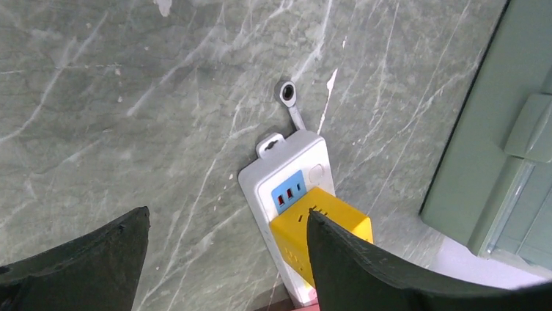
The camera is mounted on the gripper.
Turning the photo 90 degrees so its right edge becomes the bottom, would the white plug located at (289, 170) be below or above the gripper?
below

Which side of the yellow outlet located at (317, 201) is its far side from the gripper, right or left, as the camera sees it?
right

